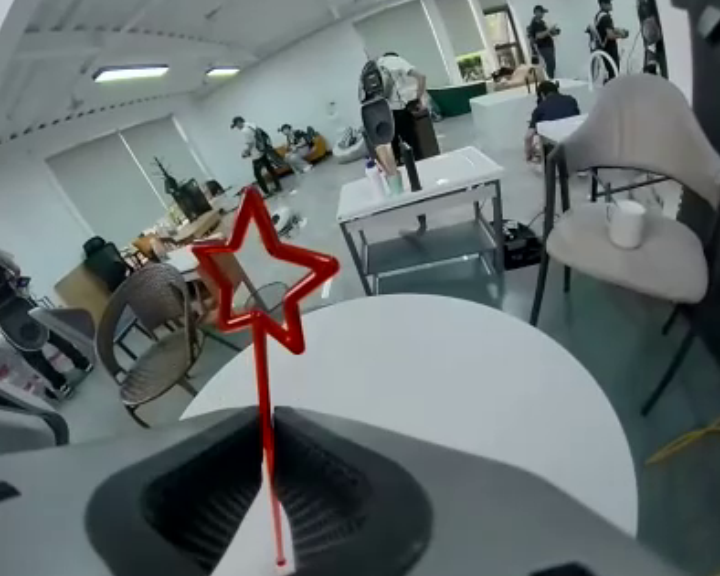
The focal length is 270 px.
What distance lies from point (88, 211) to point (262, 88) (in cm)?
437.0

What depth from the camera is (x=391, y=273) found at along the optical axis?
1.70 metres

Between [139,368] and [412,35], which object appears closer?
[139,368]

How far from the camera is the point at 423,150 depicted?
301.9 cm

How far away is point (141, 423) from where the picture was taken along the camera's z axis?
2.864ft

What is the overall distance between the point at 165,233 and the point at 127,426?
3799 mm

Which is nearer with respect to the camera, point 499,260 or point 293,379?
point 293,379

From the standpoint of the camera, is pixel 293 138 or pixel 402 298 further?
pixel 293 138

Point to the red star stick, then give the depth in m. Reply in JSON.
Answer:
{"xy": [267, 293], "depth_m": 1.371}

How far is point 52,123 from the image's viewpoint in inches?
78.53

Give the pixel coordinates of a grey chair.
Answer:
[644, 180]

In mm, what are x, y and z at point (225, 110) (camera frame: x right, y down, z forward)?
(-2740, -3958, 4891)

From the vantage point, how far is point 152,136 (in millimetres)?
4076

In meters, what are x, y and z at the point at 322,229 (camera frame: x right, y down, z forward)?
(-0.409, -0.665, 3.085)

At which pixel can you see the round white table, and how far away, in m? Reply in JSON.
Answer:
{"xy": [479, 381], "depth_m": 0.302}

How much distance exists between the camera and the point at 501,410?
0.888 feet

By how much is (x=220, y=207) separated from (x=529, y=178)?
5.16m

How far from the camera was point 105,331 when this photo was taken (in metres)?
0.88

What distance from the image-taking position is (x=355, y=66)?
479.9 cm

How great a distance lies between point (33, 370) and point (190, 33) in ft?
15.68
